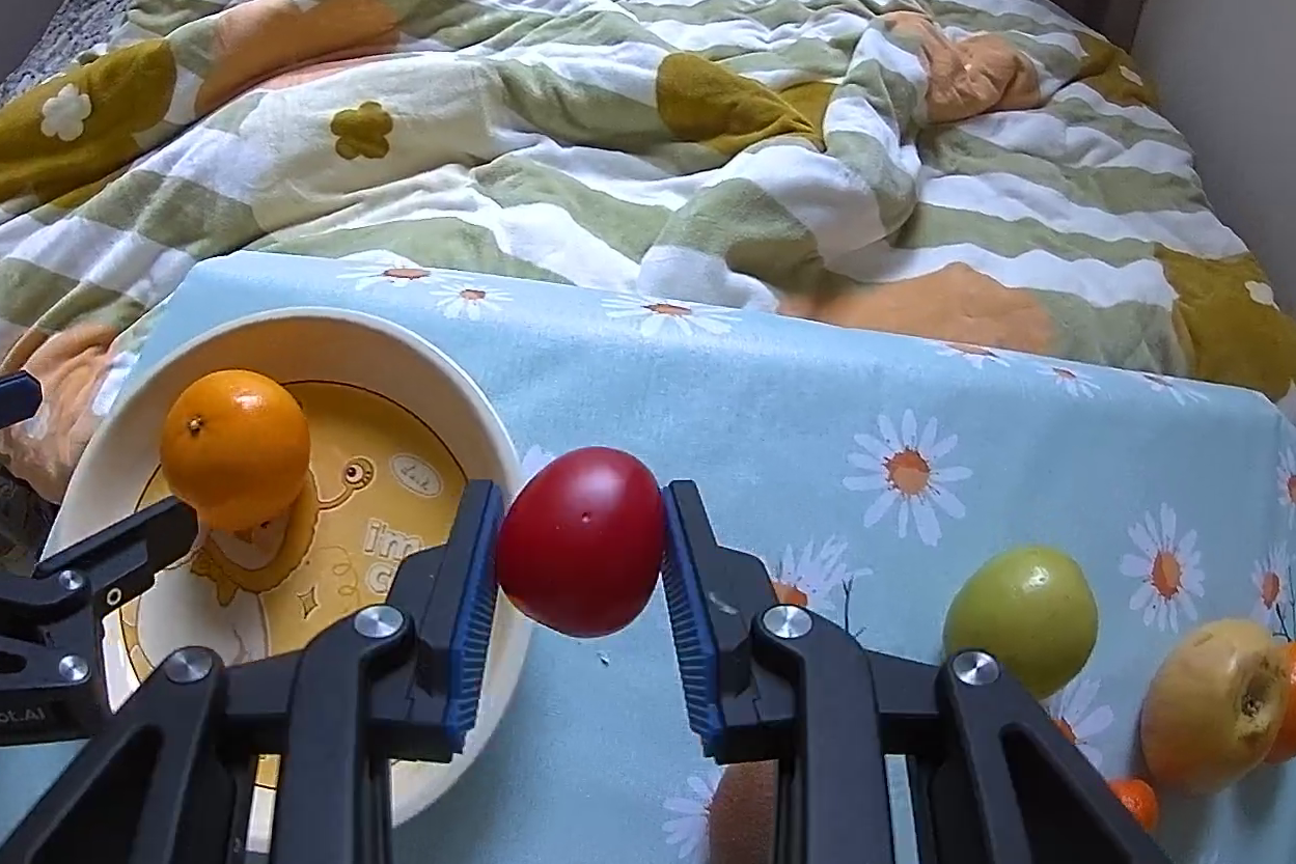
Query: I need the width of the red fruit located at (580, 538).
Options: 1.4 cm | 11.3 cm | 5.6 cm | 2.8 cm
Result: 2.8 cm
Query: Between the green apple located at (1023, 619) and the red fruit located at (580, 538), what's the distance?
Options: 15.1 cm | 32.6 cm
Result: 15.1 cm
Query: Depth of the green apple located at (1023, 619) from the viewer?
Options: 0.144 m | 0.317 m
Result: 0.144 m
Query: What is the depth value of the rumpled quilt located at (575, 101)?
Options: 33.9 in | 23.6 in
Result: 23.6 in
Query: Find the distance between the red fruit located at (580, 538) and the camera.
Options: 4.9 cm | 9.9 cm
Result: 9.9 cm
